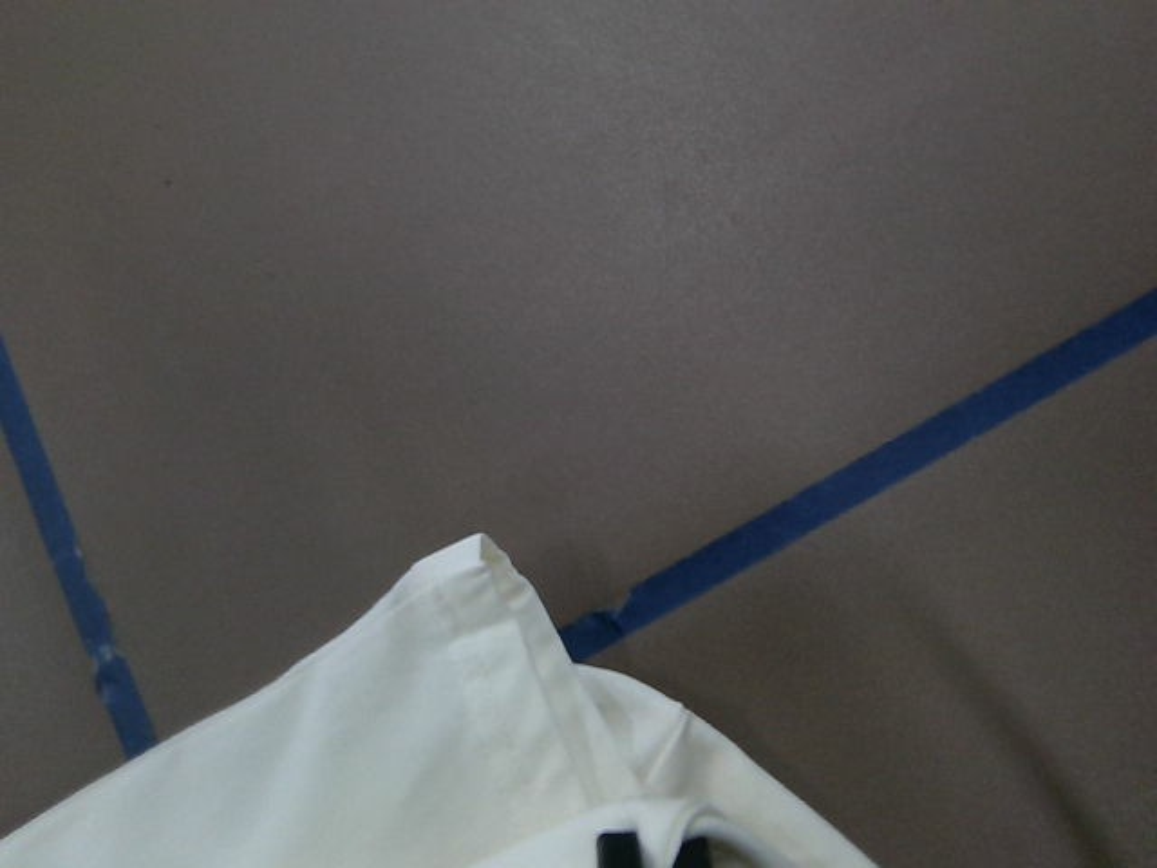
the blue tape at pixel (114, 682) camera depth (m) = 0.233
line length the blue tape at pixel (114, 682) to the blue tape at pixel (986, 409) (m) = 0.246
